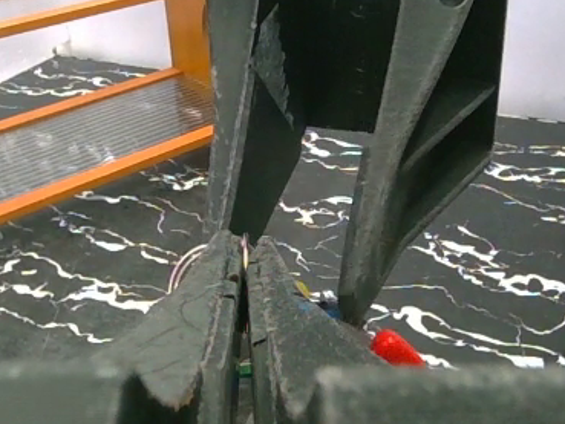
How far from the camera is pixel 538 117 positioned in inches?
28.79

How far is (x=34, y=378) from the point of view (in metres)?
0.03

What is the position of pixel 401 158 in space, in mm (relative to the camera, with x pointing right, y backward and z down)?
(27, -153, -12)

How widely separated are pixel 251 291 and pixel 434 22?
3.06 inches

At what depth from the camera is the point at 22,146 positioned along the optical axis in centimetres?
66.9

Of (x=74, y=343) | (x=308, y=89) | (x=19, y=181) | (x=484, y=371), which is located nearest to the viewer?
(x=484, y=371)

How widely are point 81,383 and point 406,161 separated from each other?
0.13 m

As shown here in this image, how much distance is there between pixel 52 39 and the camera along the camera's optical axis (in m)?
0.90

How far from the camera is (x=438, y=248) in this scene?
50.8cm

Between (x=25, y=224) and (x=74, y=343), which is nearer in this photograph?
(x=74, y=343)

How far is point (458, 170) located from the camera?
0.19m

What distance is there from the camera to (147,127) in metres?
0.69

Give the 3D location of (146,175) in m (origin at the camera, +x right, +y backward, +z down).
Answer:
(-0.128, -0.615, -0.035)

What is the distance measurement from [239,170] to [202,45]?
0.62m

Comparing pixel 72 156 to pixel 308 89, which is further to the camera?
pixel 72 156

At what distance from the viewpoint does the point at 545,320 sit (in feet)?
1.44

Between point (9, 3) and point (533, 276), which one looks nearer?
point (533, 276)

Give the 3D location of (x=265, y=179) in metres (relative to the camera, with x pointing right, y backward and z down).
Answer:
(-0.005, -0.180, -0.009)

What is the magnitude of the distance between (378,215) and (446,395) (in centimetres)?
11.8

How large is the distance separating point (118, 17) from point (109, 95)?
0.527 feet

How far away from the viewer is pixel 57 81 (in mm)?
831

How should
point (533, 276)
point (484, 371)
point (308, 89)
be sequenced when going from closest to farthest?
point (484, 371), point (308, 89), point (533, 276)

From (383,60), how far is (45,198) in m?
0.43
